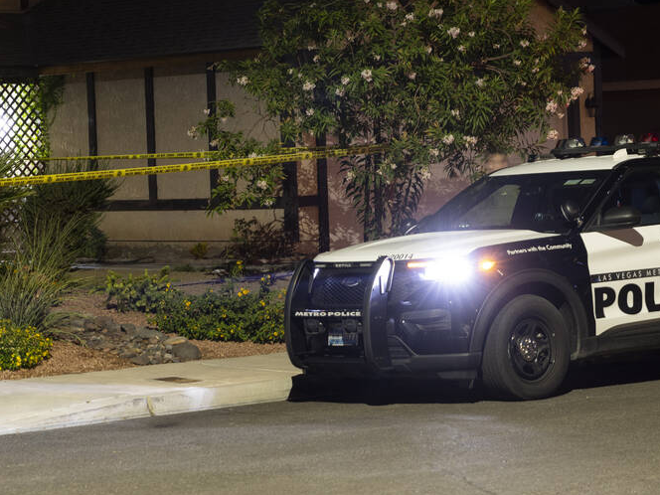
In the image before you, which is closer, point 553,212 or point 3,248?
point 553,212

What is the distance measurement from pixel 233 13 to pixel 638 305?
1403cm

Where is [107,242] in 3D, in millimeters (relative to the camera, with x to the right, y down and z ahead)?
(-3723, -95, 26456)

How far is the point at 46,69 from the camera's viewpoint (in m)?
27.0

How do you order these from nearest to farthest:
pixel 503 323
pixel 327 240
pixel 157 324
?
pixel 503 323
pixel 157 324
pixel 327 240

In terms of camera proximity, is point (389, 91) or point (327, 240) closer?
point (389, 91)

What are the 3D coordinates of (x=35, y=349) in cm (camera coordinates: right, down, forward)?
(-251, 87, 1352)

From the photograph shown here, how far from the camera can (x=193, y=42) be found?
79.8ft

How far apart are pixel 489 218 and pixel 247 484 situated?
18.9 feet

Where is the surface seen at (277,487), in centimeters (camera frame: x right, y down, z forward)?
(-28, 130, 853)

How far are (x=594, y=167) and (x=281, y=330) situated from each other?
3960 mm

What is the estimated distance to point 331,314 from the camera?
11555 mm

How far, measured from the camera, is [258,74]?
17.4 meters

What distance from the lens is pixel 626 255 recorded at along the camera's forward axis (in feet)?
38.9

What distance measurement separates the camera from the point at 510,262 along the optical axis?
1125 cm

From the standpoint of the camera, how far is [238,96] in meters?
23.6

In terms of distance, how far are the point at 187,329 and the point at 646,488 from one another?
7.73 m

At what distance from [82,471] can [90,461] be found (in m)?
0.33

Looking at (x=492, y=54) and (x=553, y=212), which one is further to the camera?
(x=492, y=54)

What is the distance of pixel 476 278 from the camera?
11143 millimetres

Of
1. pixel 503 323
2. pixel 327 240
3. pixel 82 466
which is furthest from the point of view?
pixel 327 240

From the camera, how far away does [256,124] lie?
23.0 meters

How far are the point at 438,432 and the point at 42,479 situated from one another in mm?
2587
